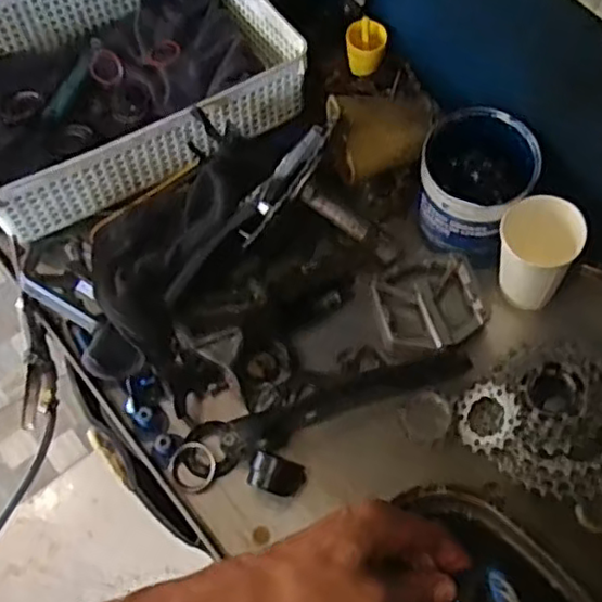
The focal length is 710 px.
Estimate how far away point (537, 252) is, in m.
0.60
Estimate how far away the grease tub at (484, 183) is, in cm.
66.5
